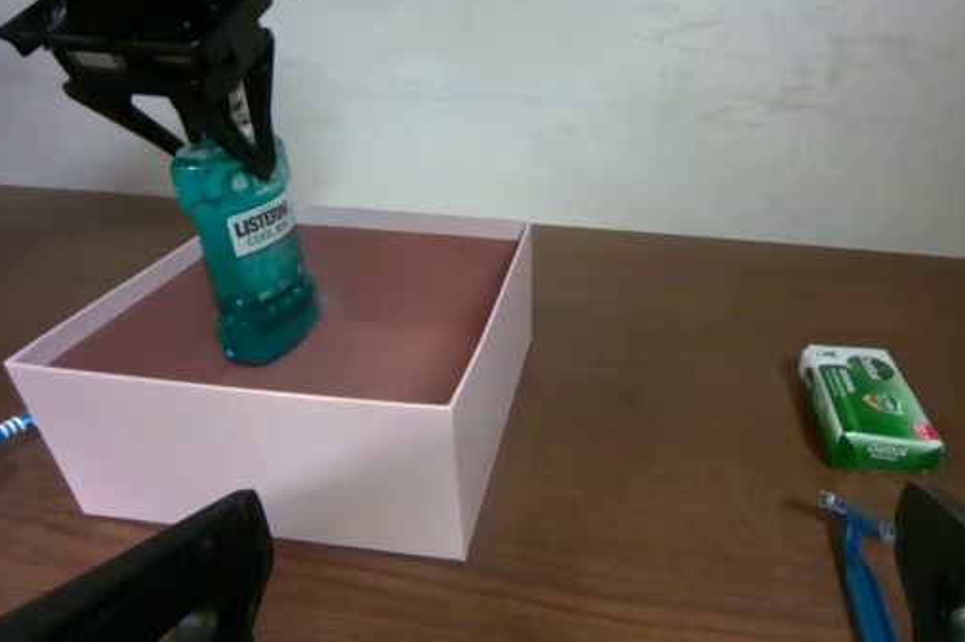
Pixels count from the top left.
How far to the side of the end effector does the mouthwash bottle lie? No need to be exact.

186 millimetres to the left

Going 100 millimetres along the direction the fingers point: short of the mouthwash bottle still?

yes

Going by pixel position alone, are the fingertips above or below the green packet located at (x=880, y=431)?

below

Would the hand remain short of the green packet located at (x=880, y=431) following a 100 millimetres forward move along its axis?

yes

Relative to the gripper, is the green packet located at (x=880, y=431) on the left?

no

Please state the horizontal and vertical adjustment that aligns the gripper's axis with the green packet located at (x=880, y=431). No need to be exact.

169 millimetres to the right, 134 millimetres down

